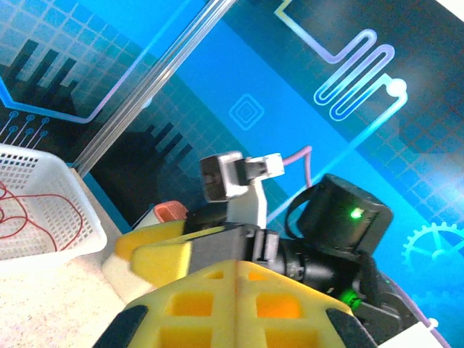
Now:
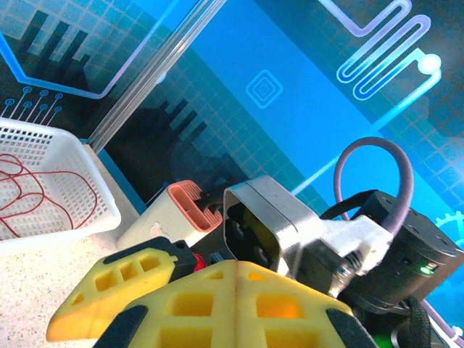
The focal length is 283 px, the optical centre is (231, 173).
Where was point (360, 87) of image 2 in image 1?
[336, 109]
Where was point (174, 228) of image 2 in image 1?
hidden
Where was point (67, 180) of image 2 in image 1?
[51, 203]
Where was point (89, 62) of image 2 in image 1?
[77, 88]
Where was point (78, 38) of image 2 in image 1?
[67, 65]
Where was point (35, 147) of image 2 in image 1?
[20, 170]
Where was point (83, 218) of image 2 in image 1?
[68, 241]
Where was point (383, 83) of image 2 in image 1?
[357, 105]
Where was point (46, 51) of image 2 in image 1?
[35, 78]
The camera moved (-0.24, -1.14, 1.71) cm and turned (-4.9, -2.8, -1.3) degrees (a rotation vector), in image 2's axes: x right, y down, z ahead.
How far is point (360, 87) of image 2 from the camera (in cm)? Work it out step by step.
Match in image 1: (336, 109)
Lens distortion: small
Without the rotation = (336, 109) rotated by (4.9, 2.8, 1.3) degrees = (357, 84)
Disparity in x = 357 - 360 = -3 px, too small to triangulate
Estimated depth ≈ 62.2 cm
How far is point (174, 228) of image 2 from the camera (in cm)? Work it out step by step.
Match in image 1: hidden, so can't triangulate
Estimated depth ≈ 58.6 cm
